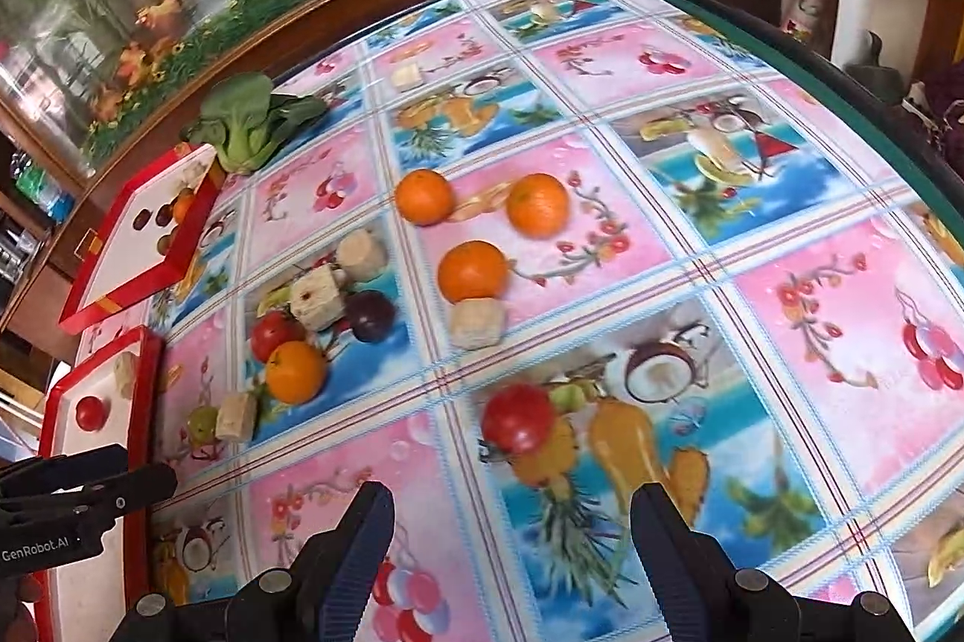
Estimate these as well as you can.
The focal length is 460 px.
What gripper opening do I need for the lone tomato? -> Close to 2.9 centimetres.
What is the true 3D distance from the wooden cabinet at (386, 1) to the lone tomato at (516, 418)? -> That's roughly 130.0 centimetres.
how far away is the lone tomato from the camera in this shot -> Maybe 18.5 centimetres.
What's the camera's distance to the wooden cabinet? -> About 91.2 centimetres.
